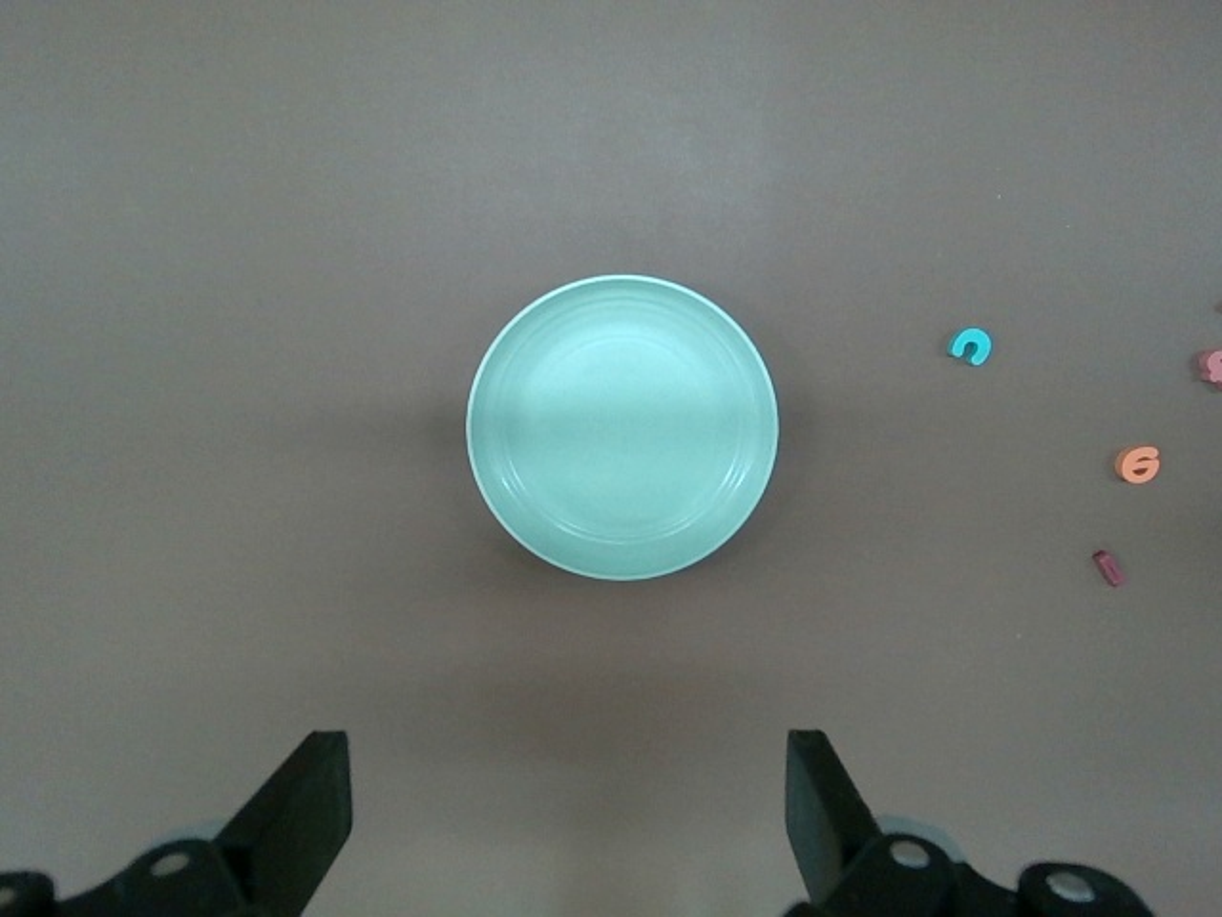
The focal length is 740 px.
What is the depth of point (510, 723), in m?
0.549
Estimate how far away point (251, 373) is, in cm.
48.4
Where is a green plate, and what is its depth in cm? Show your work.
Pixel: (621, 409)
Opposite edges: (514, 535), (730, 319)
Apparent size = sqrt((730 - 514)^2 + (535 - 319)^2) = 305 px
True size: about 19.5 cm
Distance from the camera = focal length * true size / apparent size = 740 * 19.5 / 305 = 47.3 cm
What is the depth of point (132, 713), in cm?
54.6
